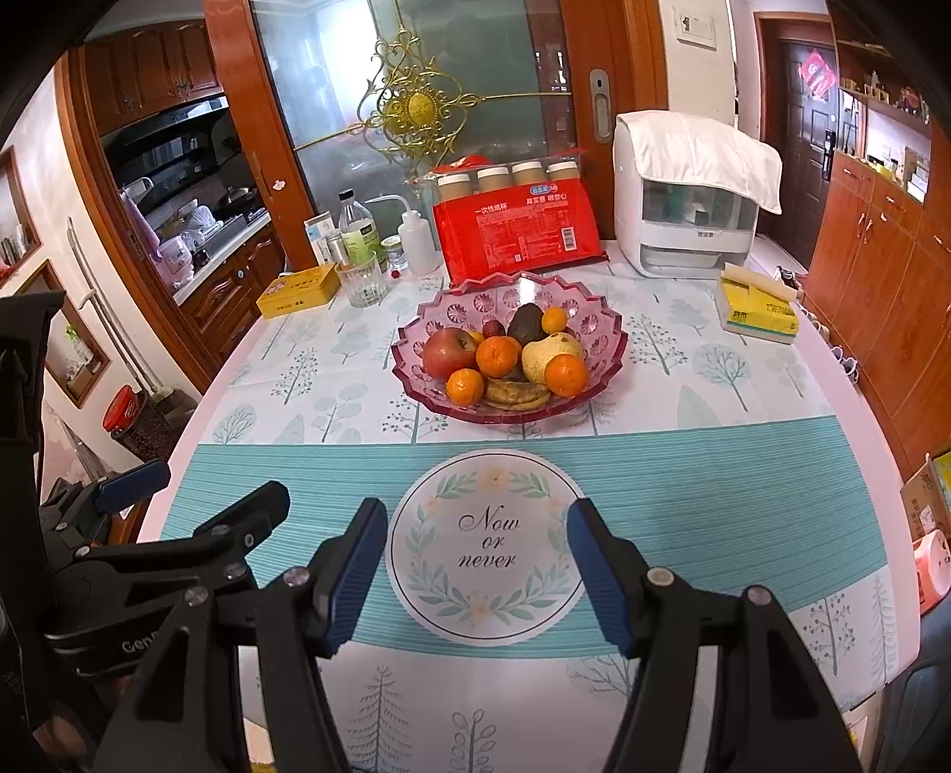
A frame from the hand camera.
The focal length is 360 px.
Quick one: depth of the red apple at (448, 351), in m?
Looks like 0.400 metres.
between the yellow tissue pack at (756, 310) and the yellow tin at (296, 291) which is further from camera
I think the yellow tin.
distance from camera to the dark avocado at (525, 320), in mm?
Around 448 millimetres.
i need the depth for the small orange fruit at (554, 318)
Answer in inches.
Approximately 16.5 inches.
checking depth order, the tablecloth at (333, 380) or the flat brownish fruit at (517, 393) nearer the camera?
Going with the flat brownish fruit.
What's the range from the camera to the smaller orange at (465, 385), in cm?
I'd estimate 38.2 centimetres.
